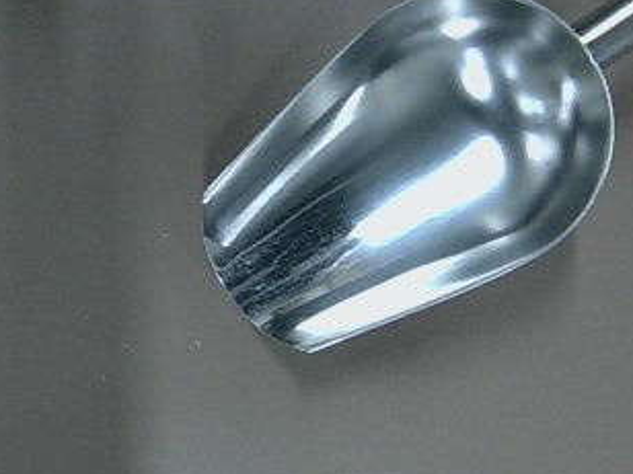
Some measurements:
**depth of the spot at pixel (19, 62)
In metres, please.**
0.356 m.

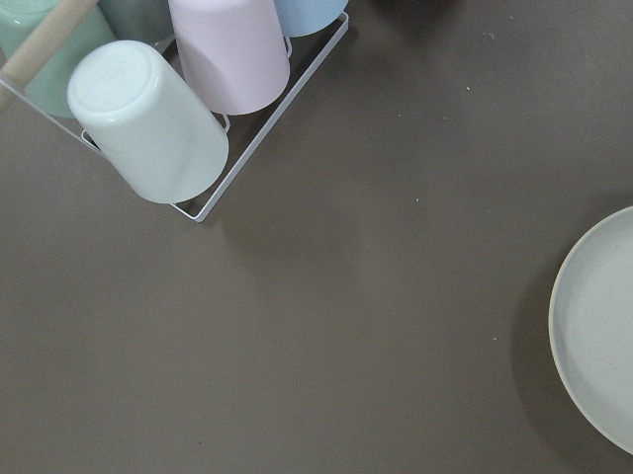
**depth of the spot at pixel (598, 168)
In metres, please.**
0.387 m.

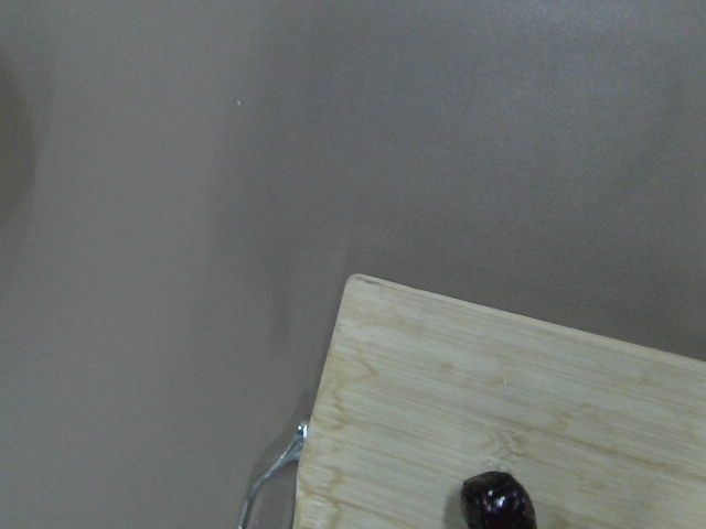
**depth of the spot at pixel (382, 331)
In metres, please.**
0.197 m.

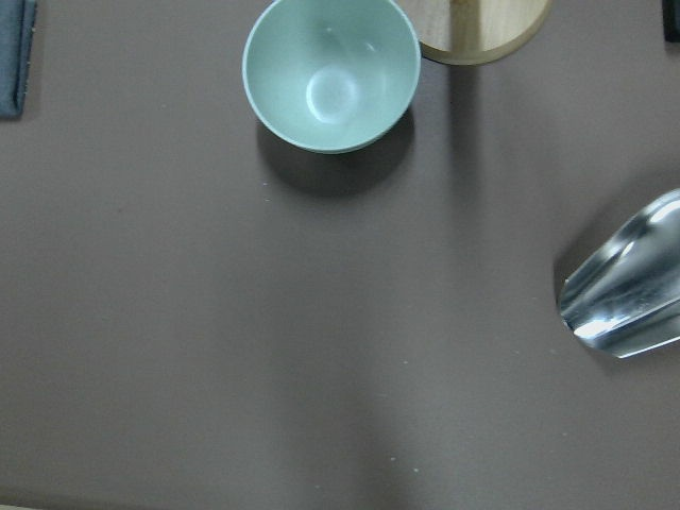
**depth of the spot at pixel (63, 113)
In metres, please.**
0.448 m.

